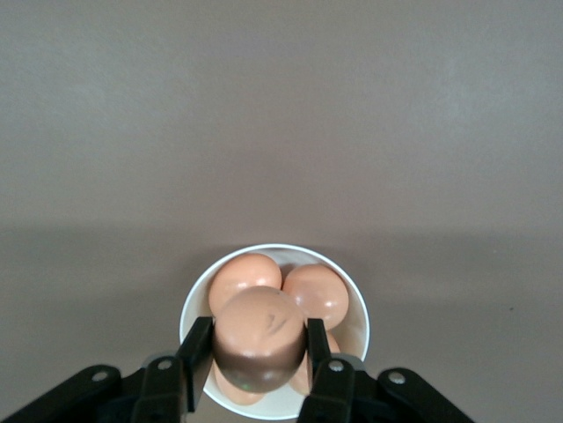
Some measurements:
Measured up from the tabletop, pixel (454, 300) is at 0 mm.
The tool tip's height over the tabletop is 91 mm.
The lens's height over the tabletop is 244 mm.
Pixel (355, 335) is 34 mm above the tabletop.
